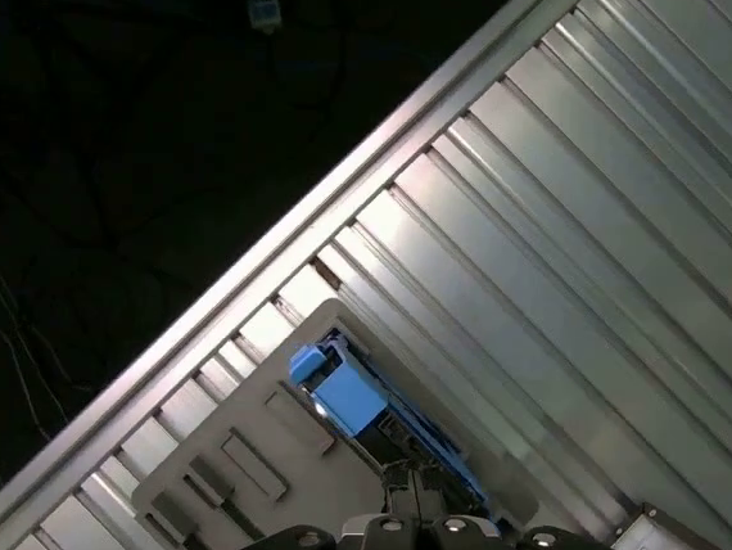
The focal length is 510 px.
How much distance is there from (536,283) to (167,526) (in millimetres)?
309

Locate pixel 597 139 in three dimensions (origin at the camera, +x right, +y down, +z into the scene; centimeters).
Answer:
(17.8, -10.4, 38.7)

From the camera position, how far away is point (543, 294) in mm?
377

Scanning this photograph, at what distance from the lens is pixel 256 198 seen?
1.222 m

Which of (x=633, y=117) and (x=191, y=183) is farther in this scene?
(x=191, y=183)

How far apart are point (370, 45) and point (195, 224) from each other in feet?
1.981

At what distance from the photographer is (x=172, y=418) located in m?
0.369

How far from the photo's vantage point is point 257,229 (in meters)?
1.218

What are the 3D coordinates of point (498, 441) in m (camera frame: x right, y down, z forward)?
(0.099, 0.123, 0.369)

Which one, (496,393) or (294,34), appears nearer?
(496,393)

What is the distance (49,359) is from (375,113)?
0.976 meters

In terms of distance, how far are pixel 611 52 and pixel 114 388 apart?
455mm

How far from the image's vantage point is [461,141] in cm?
38.6

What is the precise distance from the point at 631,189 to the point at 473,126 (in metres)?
0.130

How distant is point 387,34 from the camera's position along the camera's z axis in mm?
1254

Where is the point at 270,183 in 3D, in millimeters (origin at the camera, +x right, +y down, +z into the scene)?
(-228, -218, 1225)

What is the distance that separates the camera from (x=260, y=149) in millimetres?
1229

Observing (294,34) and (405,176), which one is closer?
(405,176)

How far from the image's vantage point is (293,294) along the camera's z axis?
377 mm

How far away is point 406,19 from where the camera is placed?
1.257 meters

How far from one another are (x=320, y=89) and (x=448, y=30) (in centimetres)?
35.1
